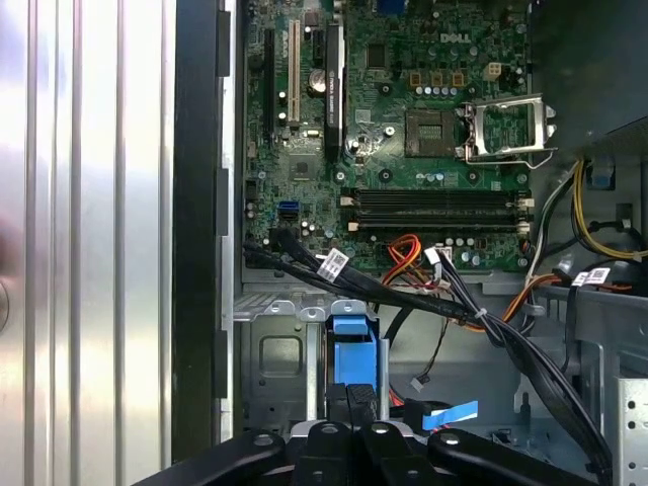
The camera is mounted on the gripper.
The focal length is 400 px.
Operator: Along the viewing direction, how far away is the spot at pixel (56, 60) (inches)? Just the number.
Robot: 14.0
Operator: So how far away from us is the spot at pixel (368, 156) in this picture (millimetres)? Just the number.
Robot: 344
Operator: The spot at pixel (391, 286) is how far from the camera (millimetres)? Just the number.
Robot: 285
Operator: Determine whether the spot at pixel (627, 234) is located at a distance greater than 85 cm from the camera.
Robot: Nope
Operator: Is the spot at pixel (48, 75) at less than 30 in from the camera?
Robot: Yep
